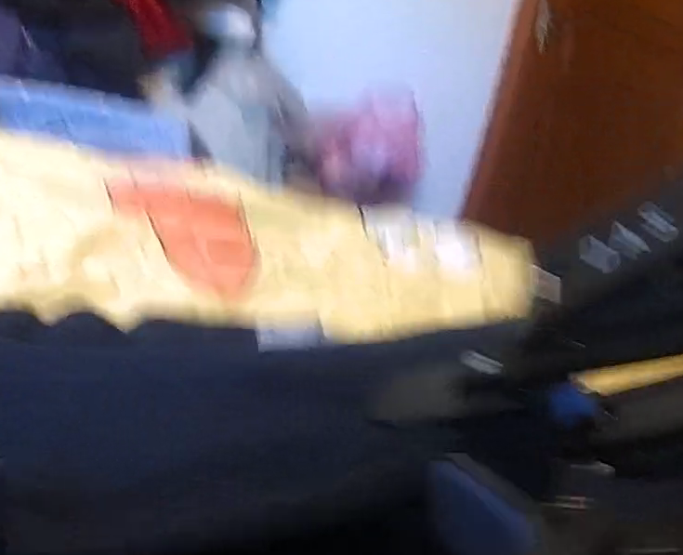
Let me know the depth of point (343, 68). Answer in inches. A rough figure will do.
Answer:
85 inches
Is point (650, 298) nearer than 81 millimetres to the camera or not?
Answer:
no
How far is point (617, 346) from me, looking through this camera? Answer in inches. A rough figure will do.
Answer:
6 inches
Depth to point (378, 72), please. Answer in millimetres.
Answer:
2170 millimetres
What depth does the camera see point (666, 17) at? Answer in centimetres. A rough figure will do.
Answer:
215 centimetres
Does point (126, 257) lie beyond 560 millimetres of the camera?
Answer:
no
